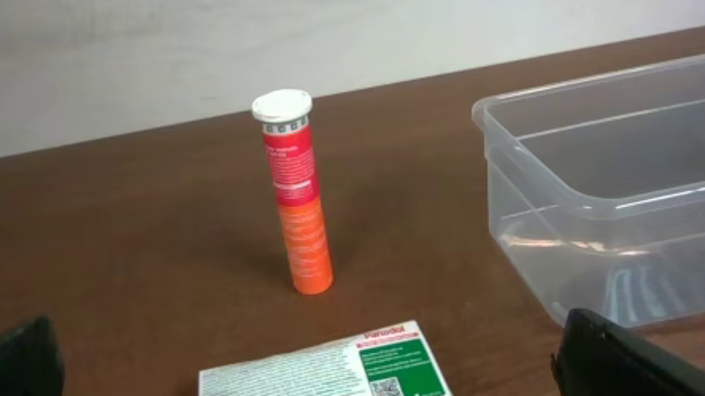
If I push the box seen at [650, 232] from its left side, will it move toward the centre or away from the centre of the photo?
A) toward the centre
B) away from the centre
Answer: B)
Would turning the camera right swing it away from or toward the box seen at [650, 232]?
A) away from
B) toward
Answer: B)
